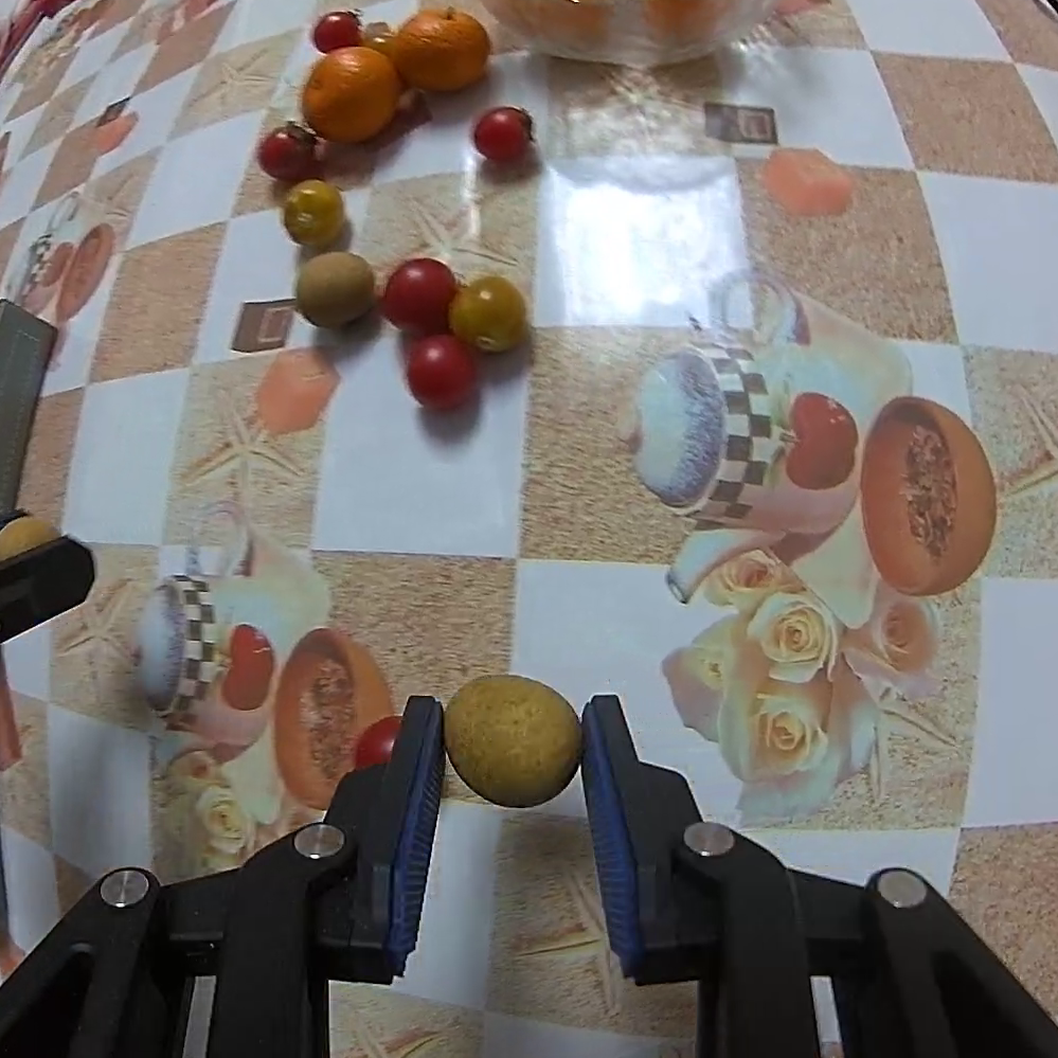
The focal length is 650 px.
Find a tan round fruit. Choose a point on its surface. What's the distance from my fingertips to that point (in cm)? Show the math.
Where the fingertips would meet: pixel (515, 735), depth: about 12.9 cm
Tan round fruit: pixel (510, 732), depth: about 11.1 cm
Ahead = object depth - fingertip depth = 11.1 - 12.9 = -1.8 cm
Right of the fingertips: about -0.1 cm
Down from the fingertips: about -0.6 cm
Total distance = sqrt(ahead^2 + right^2 + down^2) = sqrt((-1.8)^2 + (-0.1)^2 + (-0.6)^2) = 1.9 cm
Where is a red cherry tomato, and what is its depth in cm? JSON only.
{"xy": [422, 288], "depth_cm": 17.1}
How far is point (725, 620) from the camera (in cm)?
15.7
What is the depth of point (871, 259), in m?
0.158
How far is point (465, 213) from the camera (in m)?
0.193
